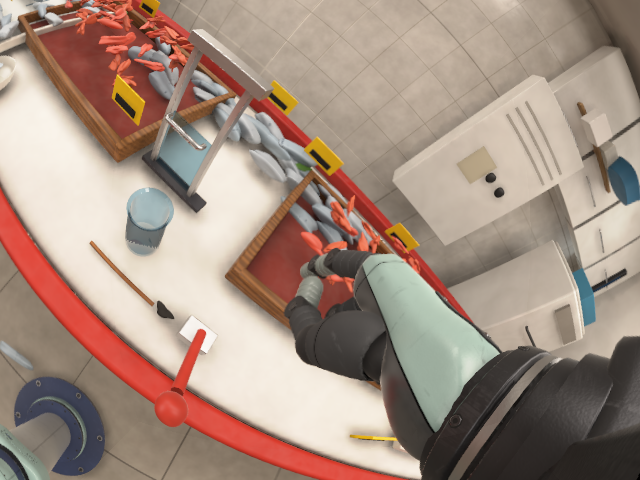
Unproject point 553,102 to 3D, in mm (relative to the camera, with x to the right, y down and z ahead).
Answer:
(1424, -838, 1038)

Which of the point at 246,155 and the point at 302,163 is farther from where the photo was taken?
the point at 302,163

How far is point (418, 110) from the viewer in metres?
1.716

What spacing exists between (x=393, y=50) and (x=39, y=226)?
2.051 metres

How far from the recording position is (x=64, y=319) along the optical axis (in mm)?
291

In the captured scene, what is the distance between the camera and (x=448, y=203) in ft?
5.761

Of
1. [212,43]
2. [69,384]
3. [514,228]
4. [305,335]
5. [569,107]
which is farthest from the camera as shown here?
[514,228]

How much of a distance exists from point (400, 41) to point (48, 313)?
2.610 m

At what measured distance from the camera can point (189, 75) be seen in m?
0.416

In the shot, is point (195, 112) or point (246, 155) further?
point (246, 155)

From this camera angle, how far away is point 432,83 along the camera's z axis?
61.11 inches

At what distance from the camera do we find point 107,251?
0.455m

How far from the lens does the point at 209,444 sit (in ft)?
3.363

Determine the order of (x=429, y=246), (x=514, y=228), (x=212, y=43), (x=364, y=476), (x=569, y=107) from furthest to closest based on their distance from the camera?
(x=429, y=246) → (x=514, y=228) → (x=569, y=107) → (x=364, y=476) → (x=212, y=43)

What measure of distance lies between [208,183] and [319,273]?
2.091 ft

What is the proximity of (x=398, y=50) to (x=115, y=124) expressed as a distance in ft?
5.782

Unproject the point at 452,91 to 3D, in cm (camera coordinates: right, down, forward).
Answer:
(93.5, -104.8, 153.4)

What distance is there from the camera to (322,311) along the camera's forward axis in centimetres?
74.3

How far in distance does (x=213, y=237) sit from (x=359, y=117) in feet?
5.455

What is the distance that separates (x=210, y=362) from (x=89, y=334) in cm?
27.0

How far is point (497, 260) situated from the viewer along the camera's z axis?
2.241 metres

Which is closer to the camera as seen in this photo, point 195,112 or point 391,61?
point 195,112

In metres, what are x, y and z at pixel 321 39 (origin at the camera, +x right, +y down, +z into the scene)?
(0.011, -1.468, 1.585)
